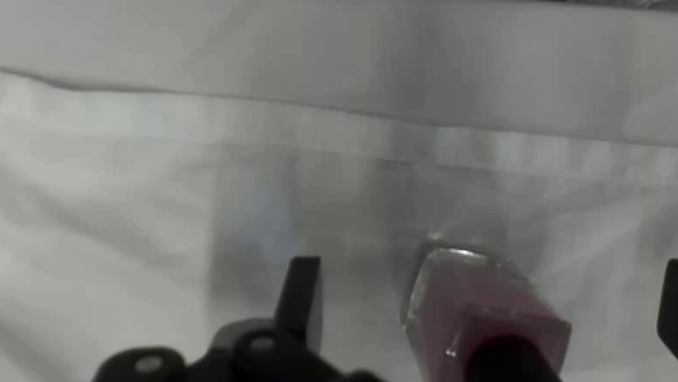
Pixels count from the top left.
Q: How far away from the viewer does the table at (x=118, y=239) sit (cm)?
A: Maybe 17.4 cm.
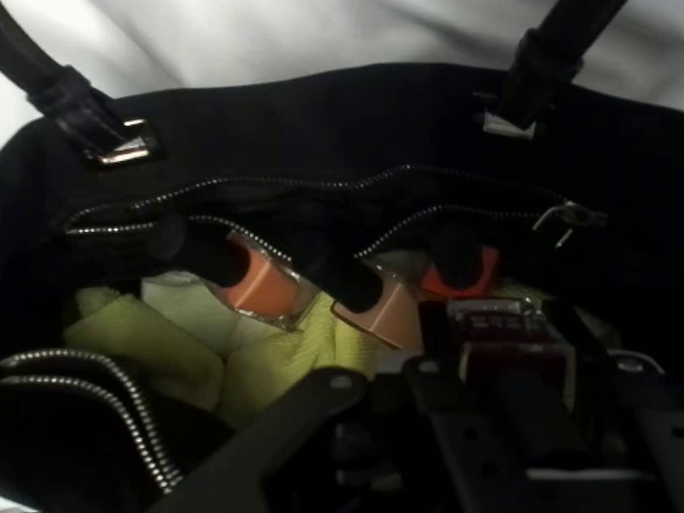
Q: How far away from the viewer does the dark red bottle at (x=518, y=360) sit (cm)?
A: Maybe 13.0 cm.
